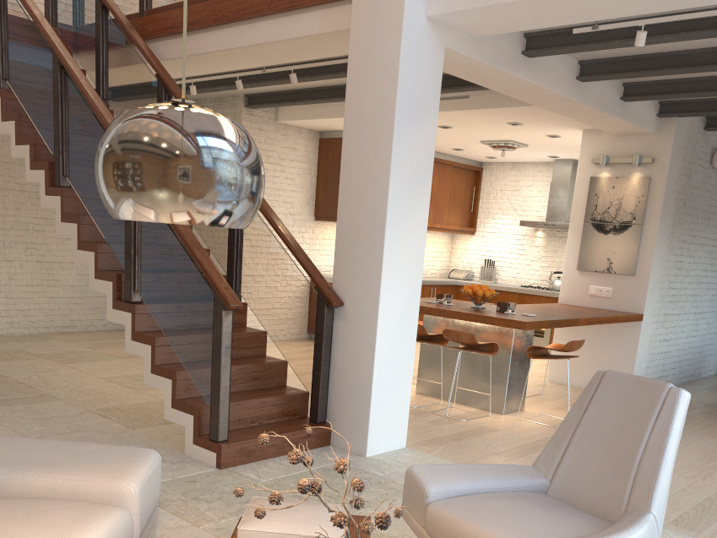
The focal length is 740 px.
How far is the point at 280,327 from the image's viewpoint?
18.1 ft

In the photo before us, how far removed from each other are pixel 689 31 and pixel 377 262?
245 centimetres

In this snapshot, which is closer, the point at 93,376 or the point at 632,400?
the point at 632,400

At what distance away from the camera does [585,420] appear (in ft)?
10.7

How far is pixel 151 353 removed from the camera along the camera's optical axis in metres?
4.98

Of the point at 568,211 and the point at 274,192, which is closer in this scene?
the point at 274,192

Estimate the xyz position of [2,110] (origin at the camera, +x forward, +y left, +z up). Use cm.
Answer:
(640, 293, 128)

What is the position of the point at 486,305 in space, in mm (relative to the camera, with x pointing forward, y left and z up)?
(7490, -1290, -369)

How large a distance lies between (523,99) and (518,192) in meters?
5.52

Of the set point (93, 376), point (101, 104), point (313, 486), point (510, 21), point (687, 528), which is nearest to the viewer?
point (313, 486)

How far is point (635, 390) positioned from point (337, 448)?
8.30 feet

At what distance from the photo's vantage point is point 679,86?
6.94 m

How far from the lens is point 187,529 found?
11.5 ft

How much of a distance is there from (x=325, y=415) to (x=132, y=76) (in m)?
3.55

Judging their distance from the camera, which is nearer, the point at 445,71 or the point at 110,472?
the point at 110,472

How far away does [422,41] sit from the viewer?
16.5ft

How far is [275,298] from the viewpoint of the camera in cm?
555

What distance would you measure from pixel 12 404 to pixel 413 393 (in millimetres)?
3685

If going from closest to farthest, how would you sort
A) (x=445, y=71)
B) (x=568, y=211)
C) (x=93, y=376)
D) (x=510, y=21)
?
(x=510, y=21), (x=445, y=71), (x=93, y=376), (x=568, y=211)

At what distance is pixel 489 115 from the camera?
811 centimetres

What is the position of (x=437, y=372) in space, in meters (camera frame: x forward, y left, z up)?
(7.17, -0.77, -1.01)

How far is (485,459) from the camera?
17.0 feet

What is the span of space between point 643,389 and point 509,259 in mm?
9154
